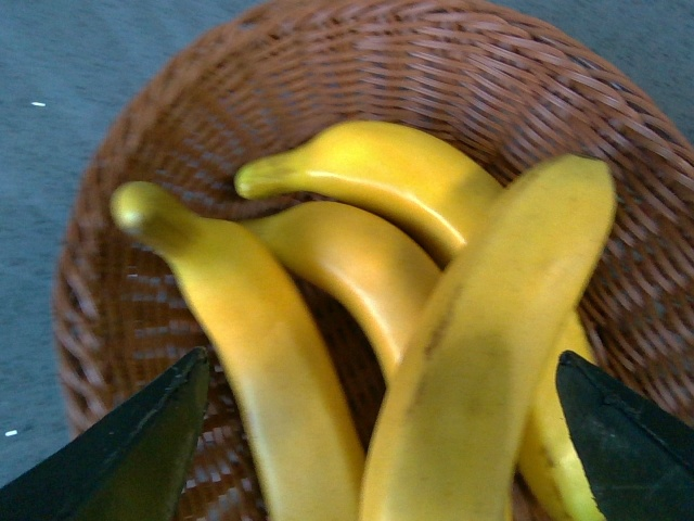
Along where the gripper points, the separation between its tips and the brown woven wicker basket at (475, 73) is 0.137 m.
Compared with the jaws, the brown woven wicker basket is off to the right.
Pointing the TCP at the brown woven wicker basket means moving it in the image up.
